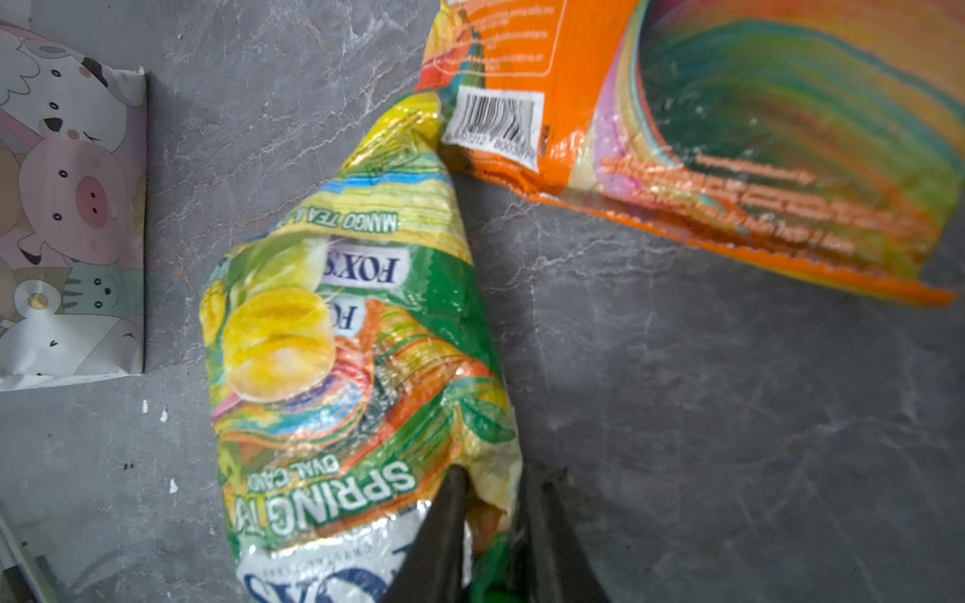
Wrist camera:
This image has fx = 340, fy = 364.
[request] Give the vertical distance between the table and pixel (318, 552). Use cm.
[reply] 4.0
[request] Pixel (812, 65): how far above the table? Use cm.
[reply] 1.9
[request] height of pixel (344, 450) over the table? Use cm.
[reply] 3.6
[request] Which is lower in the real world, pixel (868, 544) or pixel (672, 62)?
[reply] pixel (868, 544)
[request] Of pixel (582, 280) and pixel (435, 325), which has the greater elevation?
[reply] pixel (435, 325)
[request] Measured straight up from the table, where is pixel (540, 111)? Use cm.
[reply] 1.8
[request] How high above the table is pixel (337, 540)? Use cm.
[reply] 3.8
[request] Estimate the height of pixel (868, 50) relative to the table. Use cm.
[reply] 1.8
